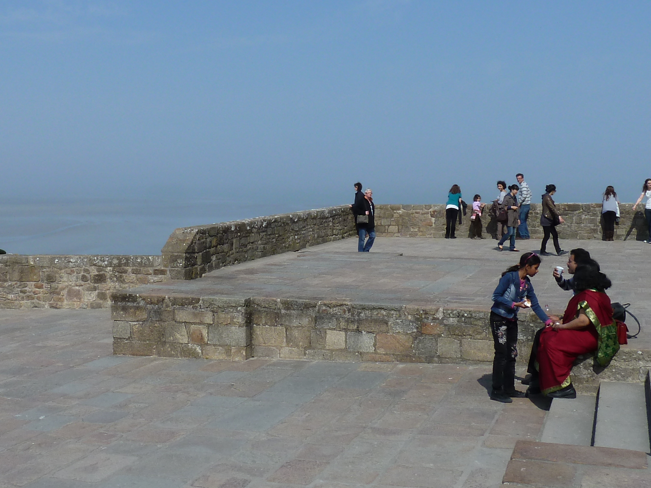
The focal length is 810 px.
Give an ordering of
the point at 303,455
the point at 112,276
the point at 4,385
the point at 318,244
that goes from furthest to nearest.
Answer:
the point at 318,244, the point at 112,276, the point at 4,385, the point at 303,455

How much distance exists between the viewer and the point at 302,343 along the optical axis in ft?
31.3

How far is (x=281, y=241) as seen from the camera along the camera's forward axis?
16.3 metres

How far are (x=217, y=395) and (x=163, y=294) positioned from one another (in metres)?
2.28

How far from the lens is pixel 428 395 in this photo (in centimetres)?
791

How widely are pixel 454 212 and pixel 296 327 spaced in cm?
1222

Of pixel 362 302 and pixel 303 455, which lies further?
pixel 362 302

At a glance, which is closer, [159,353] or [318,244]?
[159,353]

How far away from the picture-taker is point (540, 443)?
5605 millimetres

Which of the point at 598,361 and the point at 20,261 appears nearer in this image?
the point at 598,361

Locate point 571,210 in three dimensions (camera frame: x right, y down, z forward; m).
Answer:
(6.27, -0.89, 21.33)

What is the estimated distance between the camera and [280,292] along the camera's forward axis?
10673 mm

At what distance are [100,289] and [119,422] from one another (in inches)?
312

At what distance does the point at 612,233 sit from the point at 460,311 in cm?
1242

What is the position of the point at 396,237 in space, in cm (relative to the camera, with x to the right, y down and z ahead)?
(186, -18, 2180)

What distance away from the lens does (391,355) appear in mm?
9192

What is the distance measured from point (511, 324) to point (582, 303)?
25.3 inches

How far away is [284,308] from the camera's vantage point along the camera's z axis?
31.4 feet

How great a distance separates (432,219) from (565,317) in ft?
48.6

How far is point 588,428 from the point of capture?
683 cm

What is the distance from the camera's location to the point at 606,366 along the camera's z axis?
761 centimetres

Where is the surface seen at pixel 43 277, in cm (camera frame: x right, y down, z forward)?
(-528, 63, 1482)

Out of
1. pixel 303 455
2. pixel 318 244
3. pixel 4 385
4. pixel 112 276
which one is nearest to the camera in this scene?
pixel 303 455
